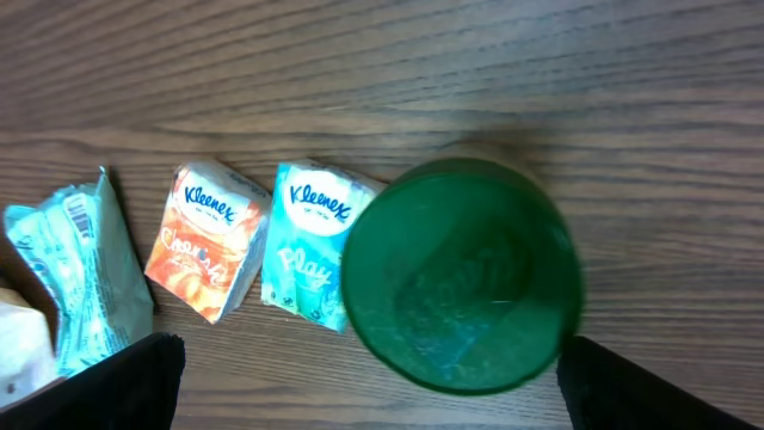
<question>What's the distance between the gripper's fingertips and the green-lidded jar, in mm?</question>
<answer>29</answer>
